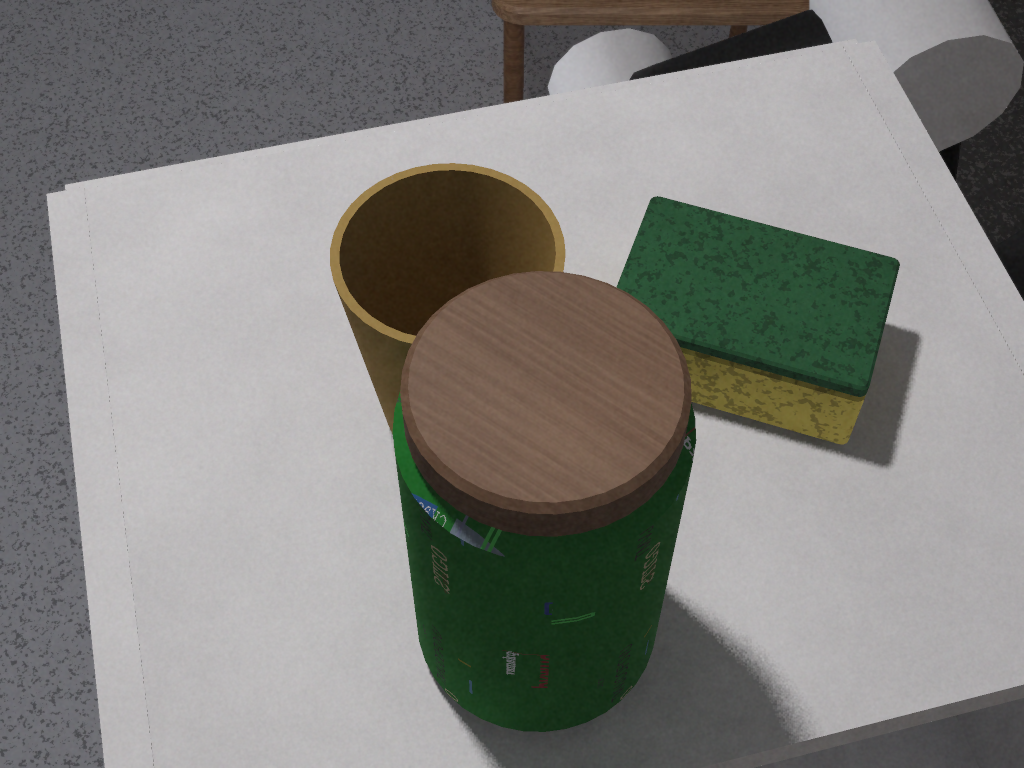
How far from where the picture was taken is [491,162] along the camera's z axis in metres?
0.57

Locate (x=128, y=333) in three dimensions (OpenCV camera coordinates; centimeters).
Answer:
(-14.2, -1.9, 52.7)

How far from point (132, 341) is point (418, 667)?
0.552 ft

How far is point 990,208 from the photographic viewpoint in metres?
1.32

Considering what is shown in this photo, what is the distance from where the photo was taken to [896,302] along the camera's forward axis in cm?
53.6

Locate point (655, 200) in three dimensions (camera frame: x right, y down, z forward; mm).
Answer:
(52, -66, 514)

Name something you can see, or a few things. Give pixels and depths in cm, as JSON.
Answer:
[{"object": "sponge", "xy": [764, 314], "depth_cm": 48.6}]

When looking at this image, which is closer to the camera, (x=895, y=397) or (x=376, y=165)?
(x=895, y=397)

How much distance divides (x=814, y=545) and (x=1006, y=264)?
2.882 feet

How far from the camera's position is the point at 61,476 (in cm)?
198.4

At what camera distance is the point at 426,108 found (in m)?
2.38

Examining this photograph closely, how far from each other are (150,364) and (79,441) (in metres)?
0.04

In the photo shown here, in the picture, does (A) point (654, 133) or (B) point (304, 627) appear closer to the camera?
(B) point (304, 627)

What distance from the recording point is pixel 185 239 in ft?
1.81

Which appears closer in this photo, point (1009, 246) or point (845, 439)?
point (845, 439)

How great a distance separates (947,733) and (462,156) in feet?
1.10

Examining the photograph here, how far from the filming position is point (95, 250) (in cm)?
54.9

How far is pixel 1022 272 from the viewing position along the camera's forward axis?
1.27 m
